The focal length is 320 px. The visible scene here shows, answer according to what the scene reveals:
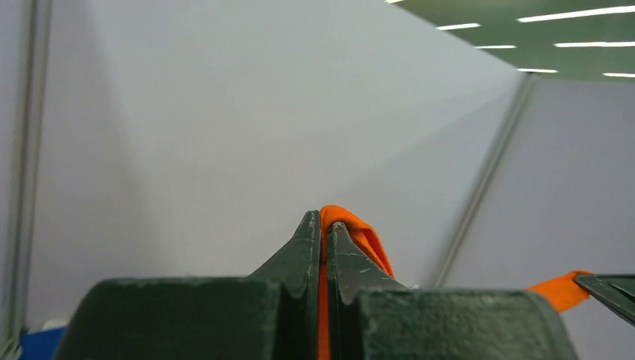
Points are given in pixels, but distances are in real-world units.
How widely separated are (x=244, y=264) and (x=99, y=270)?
33.8 centimetres

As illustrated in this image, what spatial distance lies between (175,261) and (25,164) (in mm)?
367

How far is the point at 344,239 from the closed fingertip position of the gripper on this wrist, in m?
0.043

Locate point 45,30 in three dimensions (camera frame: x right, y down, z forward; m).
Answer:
(-0.486, -0.262, 0.561)

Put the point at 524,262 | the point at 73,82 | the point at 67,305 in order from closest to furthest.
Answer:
1. the point at 73,82
2. the point at 67,305
3. the point at 524,262

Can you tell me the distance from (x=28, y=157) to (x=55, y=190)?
3.24 inches

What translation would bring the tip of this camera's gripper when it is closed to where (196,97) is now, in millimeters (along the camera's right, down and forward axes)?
(-274, -197, 550)

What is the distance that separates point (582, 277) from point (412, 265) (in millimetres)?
715

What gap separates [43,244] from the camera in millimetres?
688

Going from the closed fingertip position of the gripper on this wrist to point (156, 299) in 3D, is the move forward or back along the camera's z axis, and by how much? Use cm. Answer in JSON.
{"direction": "back", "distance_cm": 11.6}

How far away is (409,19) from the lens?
80.9cm

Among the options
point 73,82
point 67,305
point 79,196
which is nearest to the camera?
point 73,82

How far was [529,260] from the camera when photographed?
928mm

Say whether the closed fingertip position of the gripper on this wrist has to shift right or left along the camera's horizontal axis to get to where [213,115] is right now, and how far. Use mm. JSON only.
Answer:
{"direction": "left", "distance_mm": 247}

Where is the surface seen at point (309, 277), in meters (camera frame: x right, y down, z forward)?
(-0.003, 0.024, 0.079)

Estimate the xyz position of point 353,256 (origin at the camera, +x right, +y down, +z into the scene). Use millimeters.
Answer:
(9, 22, 94)

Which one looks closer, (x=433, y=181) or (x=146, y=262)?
(x=146, y=262)

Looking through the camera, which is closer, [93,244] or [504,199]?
[93,244]

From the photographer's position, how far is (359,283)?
0.075 m

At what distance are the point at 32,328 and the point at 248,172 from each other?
60.2 cm

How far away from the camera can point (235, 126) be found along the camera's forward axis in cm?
75.1

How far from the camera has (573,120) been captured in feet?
2.923

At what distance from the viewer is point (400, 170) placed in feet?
3.185

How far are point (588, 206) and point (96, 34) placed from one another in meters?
1.180

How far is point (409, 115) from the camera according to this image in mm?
913

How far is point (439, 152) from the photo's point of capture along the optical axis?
39.47 inches

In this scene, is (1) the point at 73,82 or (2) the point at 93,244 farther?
(2) the point at 93,244
